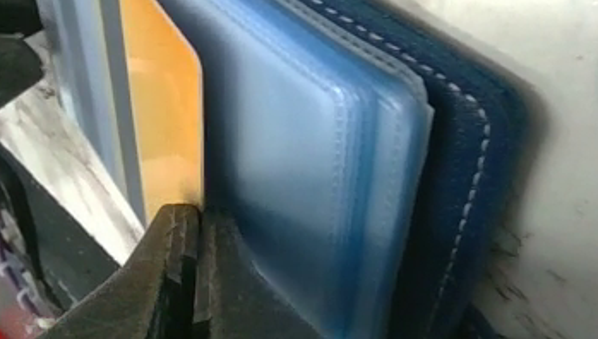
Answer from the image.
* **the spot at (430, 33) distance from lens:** 100 mm
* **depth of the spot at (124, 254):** 272 mm
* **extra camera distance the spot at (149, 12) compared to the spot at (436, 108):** 38 mm
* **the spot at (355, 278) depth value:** 120 mm
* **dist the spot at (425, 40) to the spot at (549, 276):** 36 mm
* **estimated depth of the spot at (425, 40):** 98 mm
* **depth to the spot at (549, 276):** 103 mm
